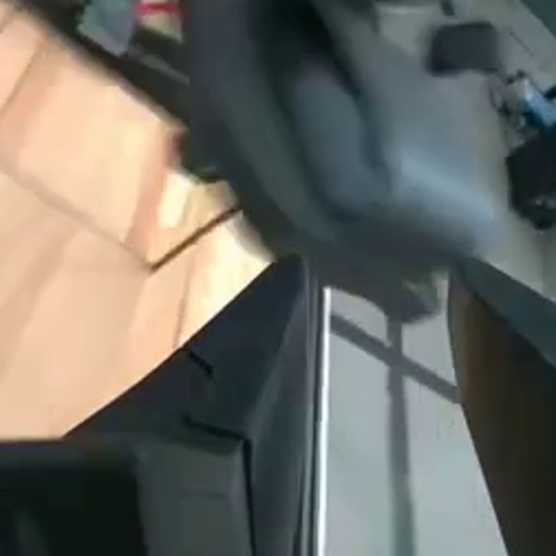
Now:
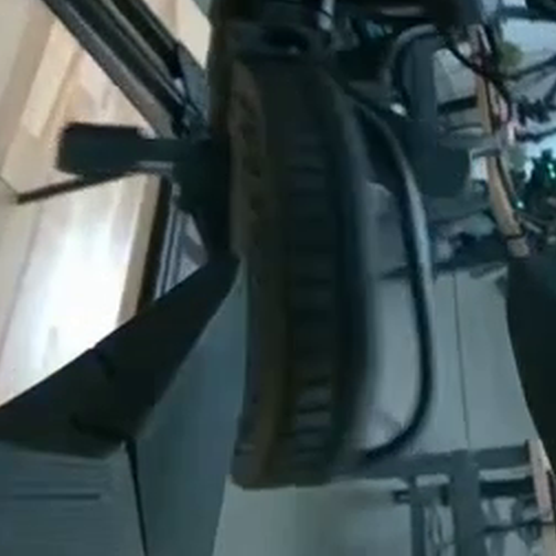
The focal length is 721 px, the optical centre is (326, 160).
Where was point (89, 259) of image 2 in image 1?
hidden
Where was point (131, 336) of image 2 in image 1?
on the gripper
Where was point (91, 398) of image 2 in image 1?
on the gripper
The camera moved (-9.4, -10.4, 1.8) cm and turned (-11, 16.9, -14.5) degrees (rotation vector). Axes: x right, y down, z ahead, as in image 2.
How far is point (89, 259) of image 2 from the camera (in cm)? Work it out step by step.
Same point in image 1: hidden, so can't triangulate
Depth ≈ 62.0 cm
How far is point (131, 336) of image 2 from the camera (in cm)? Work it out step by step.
Same point in image 1: it moves with the camera, so can't triangulate
Depth ≈ 7.6 cm
